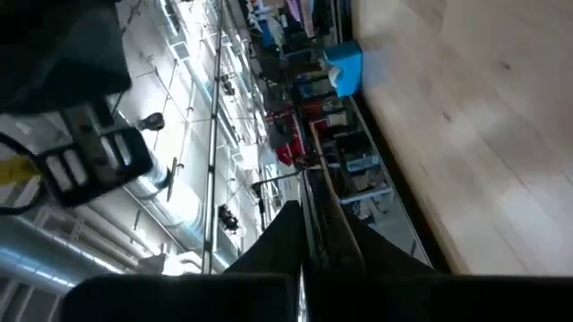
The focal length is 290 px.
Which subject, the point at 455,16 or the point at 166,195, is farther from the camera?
the point at 166,195

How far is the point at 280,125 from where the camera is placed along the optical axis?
4423 millimetres

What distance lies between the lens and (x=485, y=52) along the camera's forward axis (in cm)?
21.9

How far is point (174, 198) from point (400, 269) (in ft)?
11.163

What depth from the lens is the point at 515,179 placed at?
22.4 centimetres

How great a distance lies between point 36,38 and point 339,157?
352.7cm

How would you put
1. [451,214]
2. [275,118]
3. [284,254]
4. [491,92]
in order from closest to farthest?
[284,254] → [491,92] → [451,214] → [275,118]

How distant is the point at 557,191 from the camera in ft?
0.615

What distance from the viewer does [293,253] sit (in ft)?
0.215

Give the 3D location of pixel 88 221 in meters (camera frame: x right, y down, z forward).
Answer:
(-1.694, 0.490, 2.435)

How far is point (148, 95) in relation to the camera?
11.420ft

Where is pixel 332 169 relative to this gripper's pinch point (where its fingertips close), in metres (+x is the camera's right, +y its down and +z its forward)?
(0.551, 0.057, 3.596)

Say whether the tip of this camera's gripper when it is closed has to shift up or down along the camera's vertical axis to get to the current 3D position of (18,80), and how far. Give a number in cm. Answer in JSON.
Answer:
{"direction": "up", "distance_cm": 5.6}

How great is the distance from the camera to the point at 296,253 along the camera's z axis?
6.6 centimetres

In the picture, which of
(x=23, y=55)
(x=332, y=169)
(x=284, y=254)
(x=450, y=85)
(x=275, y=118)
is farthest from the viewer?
(x=275, y=118)

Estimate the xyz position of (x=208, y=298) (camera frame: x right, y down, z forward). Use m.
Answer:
(-0.010, 0.016, 0.035)

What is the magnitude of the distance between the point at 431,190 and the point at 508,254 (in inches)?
5.67

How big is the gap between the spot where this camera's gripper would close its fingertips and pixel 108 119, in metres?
0.142

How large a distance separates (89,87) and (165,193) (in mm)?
3216

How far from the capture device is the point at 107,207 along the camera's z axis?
2.644m

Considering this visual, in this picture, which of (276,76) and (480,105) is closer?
(480,105)

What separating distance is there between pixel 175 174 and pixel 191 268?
43.99 inches

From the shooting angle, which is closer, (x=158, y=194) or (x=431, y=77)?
(x=431, y=77)

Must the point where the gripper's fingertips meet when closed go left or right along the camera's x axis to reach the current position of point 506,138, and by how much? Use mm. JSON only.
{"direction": "right", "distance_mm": 158}

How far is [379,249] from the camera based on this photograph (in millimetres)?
68

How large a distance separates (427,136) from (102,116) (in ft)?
1.135

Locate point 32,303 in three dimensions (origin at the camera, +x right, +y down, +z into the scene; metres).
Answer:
(-1.626, 0.892, 1.833)
